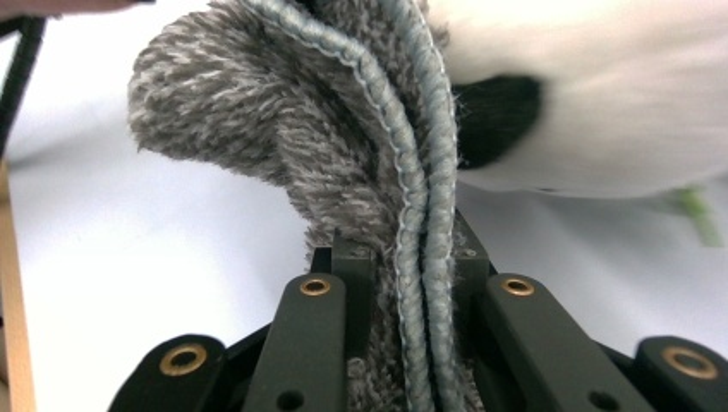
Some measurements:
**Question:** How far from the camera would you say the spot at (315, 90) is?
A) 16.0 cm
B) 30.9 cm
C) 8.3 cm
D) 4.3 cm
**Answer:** C

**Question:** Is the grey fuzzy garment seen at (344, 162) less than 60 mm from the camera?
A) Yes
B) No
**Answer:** B

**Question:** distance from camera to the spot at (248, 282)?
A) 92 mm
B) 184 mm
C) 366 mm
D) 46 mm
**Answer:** B

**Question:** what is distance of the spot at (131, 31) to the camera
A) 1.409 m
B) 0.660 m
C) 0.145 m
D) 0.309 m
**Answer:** D

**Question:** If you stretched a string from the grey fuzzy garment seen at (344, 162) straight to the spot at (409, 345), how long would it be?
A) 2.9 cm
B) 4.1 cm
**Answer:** B

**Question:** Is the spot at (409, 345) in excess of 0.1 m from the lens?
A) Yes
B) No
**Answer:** B

